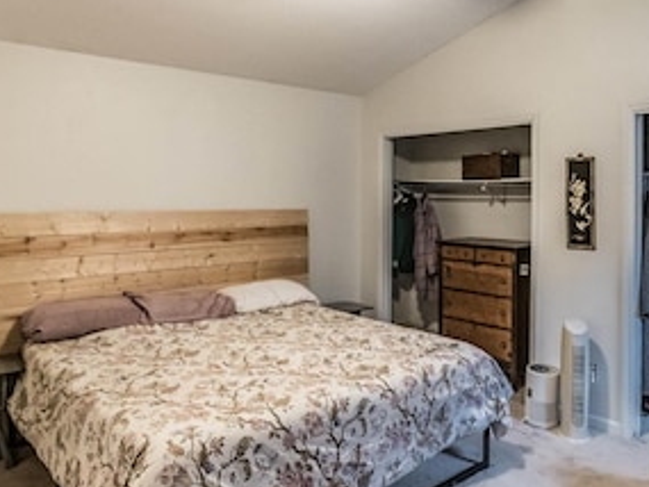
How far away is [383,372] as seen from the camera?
2.82 metres

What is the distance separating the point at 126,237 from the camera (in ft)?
13.4

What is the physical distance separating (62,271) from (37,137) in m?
0.83

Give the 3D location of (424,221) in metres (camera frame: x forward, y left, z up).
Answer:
(5.17, -0.89, 0.20)

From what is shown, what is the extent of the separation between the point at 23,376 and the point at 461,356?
7.46 ft

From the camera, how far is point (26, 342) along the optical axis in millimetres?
3518

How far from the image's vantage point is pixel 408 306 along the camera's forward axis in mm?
5624

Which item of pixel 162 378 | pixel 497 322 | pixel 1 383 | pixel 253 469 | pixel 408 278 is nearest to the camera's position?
pixel 253 469

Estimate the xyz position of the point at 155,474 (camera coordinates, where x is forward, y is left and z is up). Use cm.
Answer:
(203, 52, -72)

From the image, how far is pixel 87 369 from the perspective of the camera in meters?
2.91

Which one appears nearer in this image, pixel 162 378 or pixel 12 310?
pixel 162 378

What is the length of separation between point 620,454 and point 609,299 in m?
0.87

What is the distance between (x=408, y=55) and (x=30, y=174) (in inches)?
108

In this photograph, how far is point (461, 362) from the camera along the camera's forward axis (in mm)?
3053

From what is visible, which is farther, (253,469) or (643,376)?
(643,376)

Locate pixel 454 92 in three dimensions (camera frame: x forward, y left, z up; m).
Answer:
(4.37, -0.99, 1.15)

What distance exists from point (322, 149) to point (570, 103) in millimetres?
2131

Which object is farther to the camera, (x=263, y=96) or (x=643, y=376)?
(x=263, y=96)

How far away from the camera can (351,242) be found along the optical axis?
538 cm

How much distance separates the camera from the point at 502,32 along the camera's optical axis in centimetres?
399

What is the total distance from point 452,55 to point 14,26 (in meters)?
2.85

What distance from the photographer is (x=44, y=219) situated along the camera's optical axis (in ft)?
12.3

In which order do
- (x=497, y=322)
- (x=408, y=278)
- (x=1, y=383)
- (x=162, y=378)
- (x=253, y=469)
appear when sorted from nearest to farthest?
(x=253, y=469) < (x=162, y=378) < (x=1, y=383) < (x=497, y=322) < (x=408, y=278)
